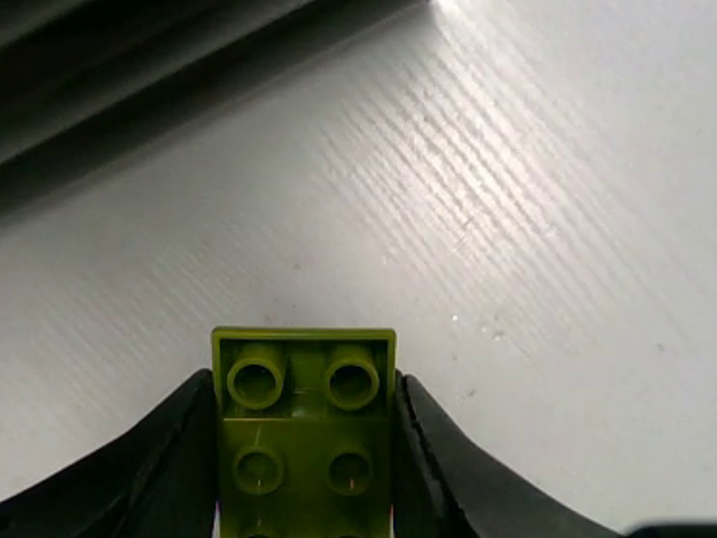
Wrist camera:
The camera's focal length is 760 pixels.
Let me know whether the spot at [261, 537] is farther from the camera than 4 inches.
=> yes
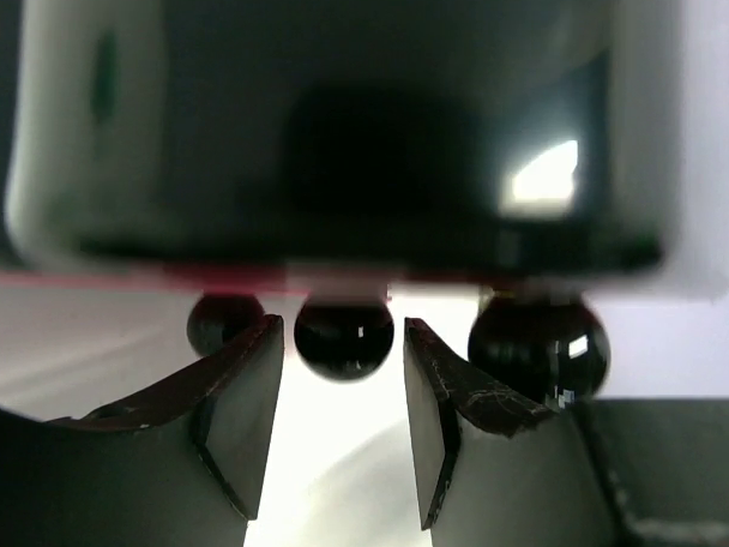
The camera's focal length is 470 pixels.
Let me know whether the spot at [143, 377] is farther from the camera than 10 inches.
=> no
